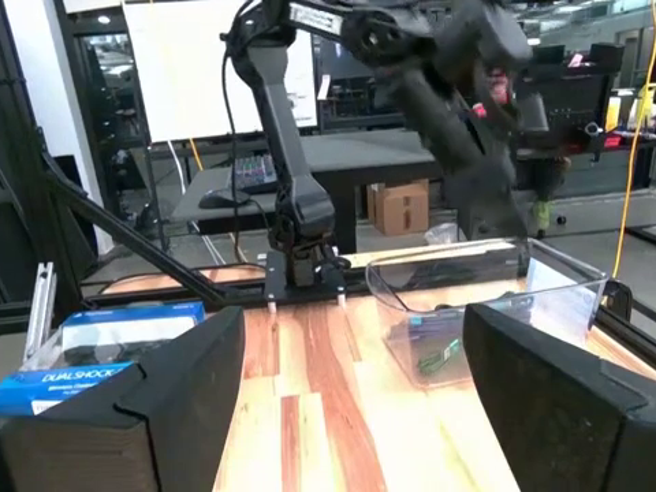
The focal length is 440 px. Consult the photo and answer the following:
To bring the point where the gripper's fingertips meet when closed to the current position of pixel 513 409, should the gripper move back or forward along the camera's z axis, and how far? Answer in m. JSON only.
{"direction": "back", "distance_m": 0.025}

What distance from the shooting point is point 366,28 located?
0.482 m

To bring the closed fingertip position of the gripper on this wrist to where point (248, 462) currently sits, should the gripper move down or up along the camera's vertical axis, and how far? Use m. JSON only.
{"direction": "down", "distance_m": 0.177}

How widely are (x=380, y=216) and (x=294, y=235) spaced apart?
9.053 ft

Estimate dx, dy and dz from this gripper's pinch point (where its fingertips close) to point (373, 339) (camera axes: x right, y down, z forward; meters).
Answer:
(0.050, 0.102, 0.463)

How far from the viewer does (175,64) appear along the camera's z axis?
274.7 cm

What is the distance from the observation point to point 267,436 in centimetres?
42.7

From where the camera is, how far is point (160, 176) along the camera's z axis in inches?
132.04

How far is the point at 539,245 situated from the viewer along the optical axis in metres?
0.581

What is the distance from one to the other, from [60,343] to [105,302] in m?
0.177

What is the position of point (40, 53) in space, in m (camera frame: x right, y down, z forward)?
(-1.937, -1.291, 2.906)

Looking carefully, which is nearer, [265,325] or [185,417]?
[185,417]

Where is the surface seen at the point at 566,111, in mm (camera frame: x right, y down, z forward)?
(1124, -635, 2101)

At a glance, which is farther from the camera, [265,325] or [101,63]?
[101,63]

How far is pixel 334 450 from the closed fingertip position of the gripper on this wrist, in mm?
341

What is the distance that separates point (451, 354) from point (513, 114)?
0.842 feet

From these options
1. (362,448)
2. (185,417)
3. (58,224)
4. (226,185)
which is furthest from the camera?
(226,185)

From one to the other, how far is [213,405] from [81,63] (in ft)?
12.574

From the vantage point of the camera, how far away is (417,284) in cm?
67.4

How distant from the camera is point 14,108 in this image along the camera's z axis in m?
0.552

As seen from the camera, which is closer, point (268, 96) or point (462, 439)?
point (462, 439)

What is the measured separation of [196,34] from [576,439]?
10.067 ft

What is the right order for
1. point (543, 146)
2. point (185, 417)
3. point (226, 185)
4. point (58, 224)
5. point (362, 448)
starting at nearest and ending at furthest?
point (185, 417)
point (362, 448)
point (58, 224)
point (226, 185)
point (543, 146)

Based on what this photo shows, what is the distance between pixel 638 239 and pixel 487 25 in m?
3.159

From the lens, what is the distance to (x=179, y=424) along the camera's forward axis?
6.7 centimetres

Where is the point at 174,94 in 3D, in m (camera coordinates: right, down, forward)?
(-0.988, -0.969, 2.810)

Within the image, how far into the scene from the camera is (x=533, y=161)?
2.538m
